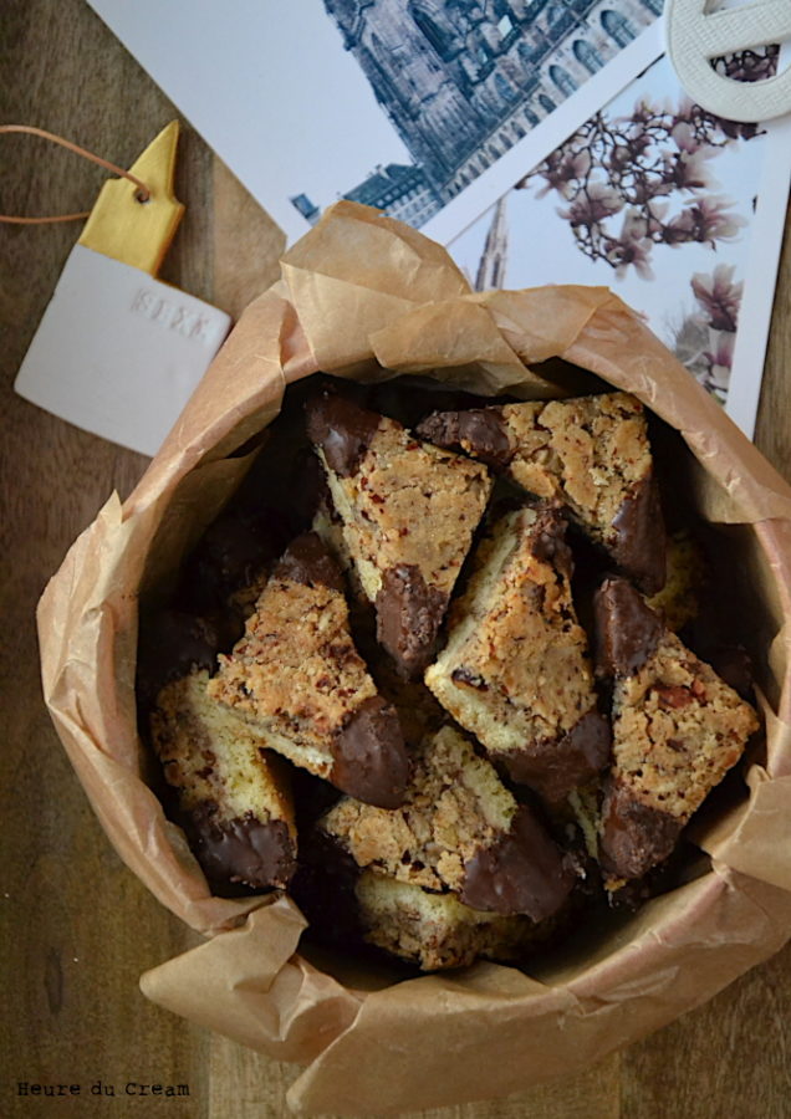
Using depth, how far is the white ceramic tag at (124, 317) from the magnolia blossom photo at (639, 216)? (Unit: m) Close to 0.144 meters.
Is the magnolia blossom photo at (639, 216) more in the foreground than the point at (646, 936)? No.
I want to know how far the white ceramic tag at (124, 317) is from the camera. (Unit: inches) I'd estimate 18.8 inches.
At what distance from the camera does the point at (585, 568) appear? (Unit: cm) The camera is 42.0 centimeters from the point at (585, 568).
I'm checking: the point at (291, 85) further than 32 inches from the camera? No.
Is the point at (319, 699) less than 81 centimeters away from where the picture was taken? Yes.
